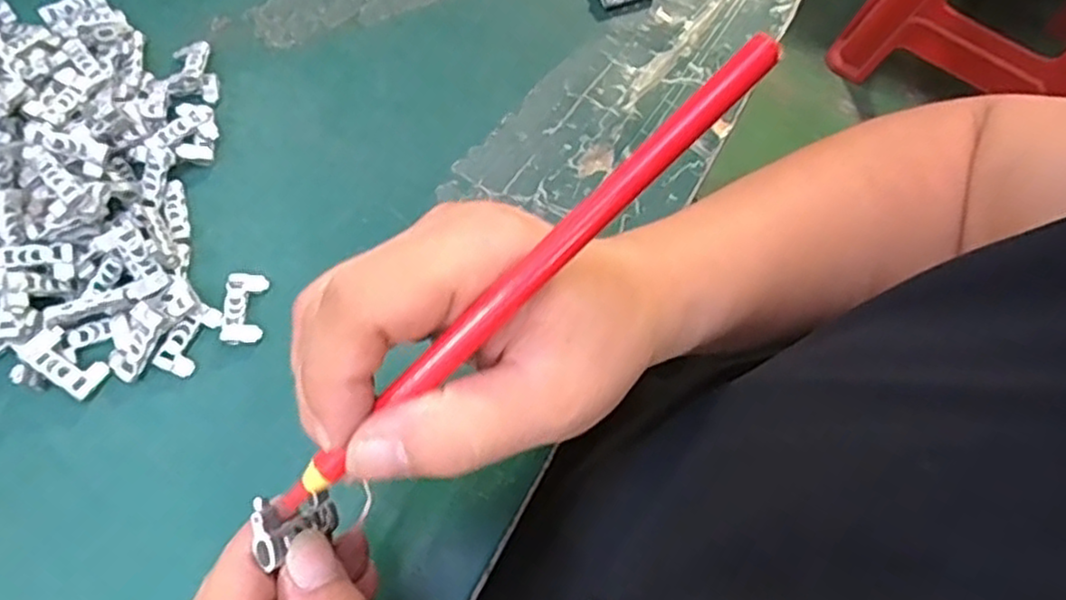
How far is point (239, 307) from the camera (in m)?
0.293
